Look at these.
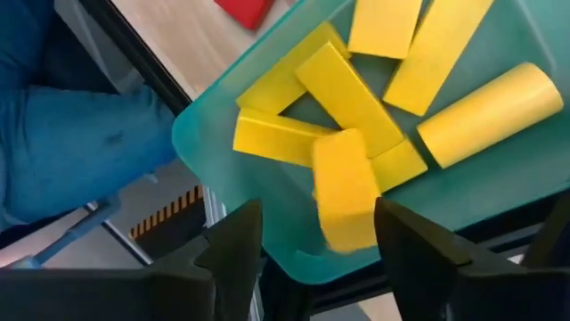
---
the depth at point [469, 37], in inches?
6
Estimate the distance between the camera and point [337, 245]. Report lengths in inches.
5
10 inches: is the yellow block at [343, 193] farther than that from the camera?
No.
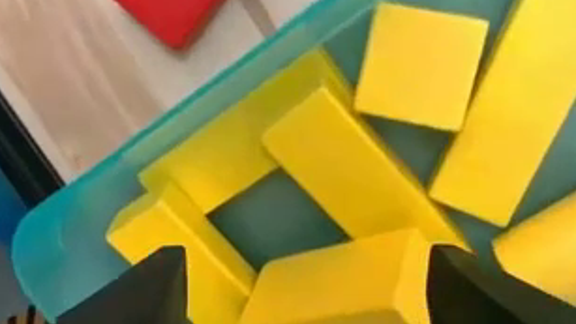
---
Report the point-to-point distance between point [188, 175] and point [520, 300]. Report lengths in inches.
5
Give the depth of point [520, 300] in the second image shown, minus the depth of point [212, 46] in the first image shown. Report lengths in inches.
-5
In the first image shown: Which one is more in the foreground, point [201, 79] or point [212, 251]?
point [212, 251]
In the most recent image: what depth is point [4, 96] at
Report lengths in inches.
9
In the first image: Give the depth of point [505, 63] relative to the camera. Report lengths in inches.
6
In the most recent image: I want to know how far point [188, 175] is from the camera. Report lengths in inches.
8
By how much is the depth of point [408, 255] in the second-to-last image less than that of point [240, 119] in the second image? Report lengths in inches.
4
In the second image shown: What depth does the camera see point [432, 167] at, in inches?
8
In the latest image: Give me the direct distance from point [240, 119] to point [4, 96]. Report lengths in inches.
4
